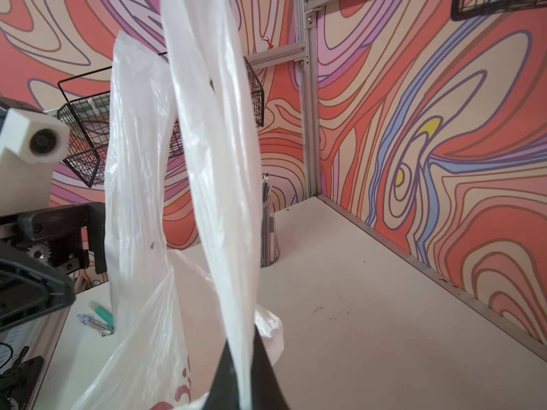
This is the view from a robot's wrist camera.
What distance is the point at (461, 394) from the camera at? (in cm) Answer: Around 31.7cm
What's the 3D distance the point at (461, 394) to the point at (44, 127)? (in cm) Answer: Around 50.7cm
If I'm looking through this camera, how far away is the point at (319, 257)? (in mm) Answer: Around 527mm
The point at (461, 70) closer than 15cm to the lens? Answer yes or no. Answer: No
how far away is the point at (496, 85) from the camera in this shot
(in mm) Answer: Around 340mm
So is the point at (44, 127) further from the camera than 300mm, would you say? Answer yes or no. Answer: No
